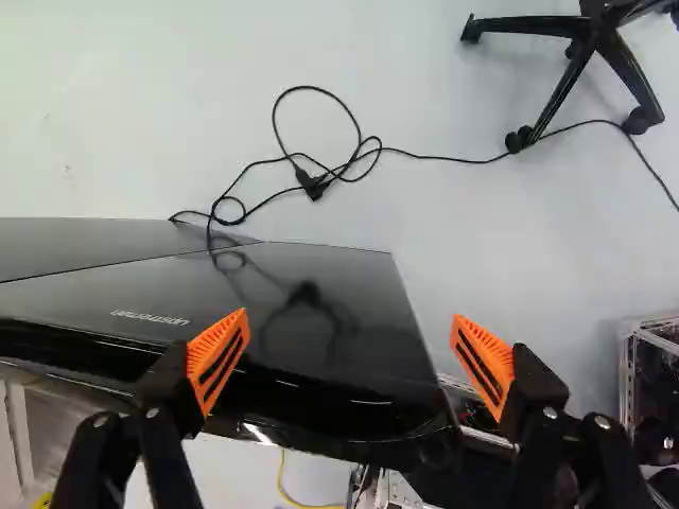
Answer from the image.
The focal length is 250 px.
Please tell me the depth of the surface at (x=228, y=101) as seen from the camera. 92.2 centimeters.
Camera-to-surface at (x=625, y=101) range? 77.5 centimeters.
Does the camera see the surface at (x=640, y=309) at a greater distance than the surface at (x=119, y=124)? No.
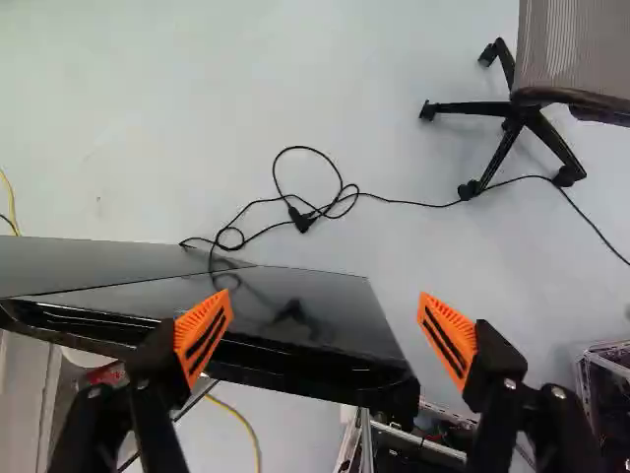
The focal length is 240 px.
Please tell me the depth of the surface at (x=476, y=384) as seen from the camera. 11.3 centimeters.
Camera-to-surface at (x=221, y=125) range? 111.7 centimeters.
Does the camera see the surface at (x=562, y=288) at a greater distance than the surface at (x=174, y=185)? No.
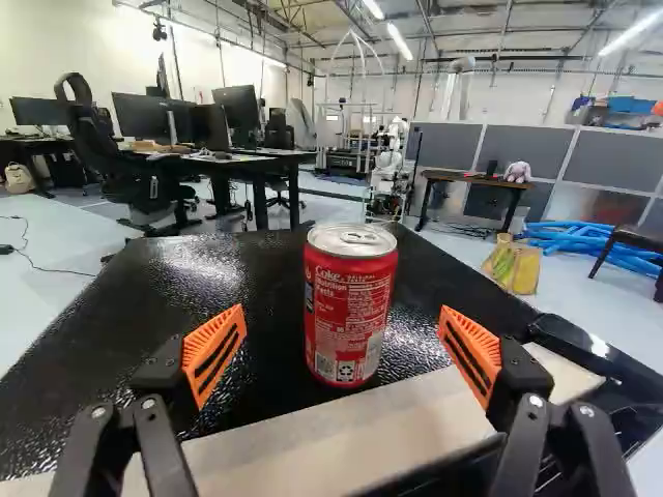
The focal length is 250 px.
Please tell me the depth of the surface at (x=171, y=466) as seen from the camera. 8.2 centimeters.
Camera-to-surface at (x=459, y=391) range? 17.6 centimeters.
Does the camera see the surface at (x=397, y=392) at a greater distance than the surface at (x=606, y=78)? No.
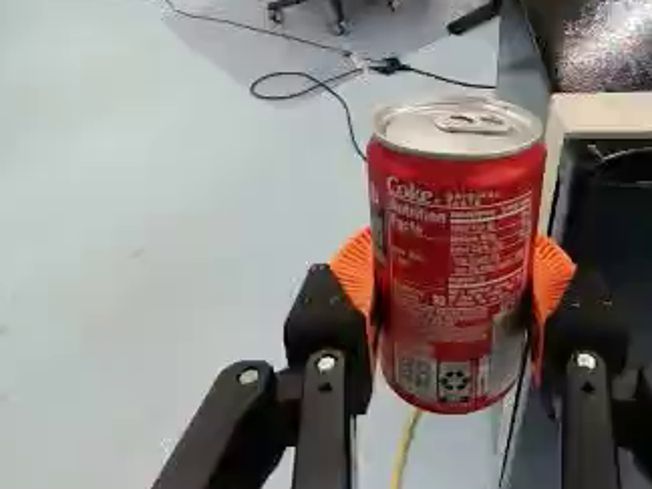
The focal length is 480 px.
Please tell me the depth of the surface at (x=385, y=230) as seen from the camera. 14.9 centimeters.
Camera-to-surface at (x=335, y=37) range? 213.7 centimeters.
Does the camera see the surface at (x=57, y=286) at a greater distance than the surface at (x=248, y=1)? No.
